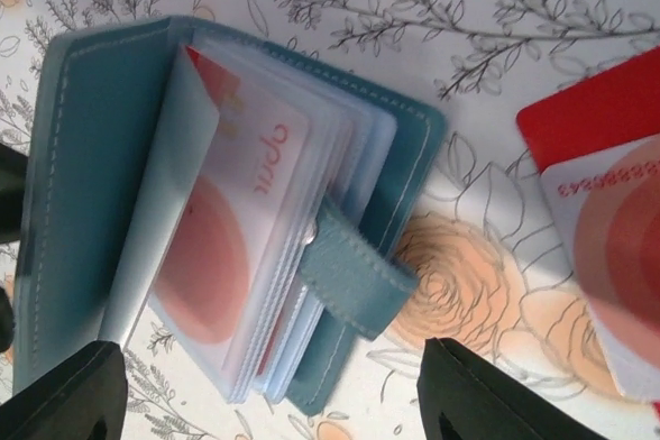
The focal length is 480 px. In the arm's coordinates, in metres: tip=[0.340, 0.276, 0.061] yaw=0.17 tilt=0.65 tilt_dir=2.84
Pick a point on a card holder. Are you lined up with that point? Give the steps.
Card holder: pixel (82, 128)
Spot straight below the gripper: (345, 316)
Gap right in the picture ≈ -0.037 m
Gap up in the picture ≈ 0.047 m
Picture right, in the arm's axes = (cos(yaw), sin(yaw)) = (cos(0.17), sin(0.17)) = (0.986, 0.169)
Picture up, in the arm's axes = (-sin(yaw), cos(yaw)) = (-0.169, 0.986)
Move = gap right × picture right + gap up × picture up = -0.037 × (0.986, 0.169) + 0.047 × (-0.169, 0.986) = (-0.044, 0.040) m
Goal = tip + move = (0.340, 0.276) + (-0.044, 0.040) = (0.296, 0.316) m
Distance to move = √((-0.044)² + 0.040²) = 0.059 m
Lined up (within 0.02 m)? 0.059 ≥ 0.02, so no
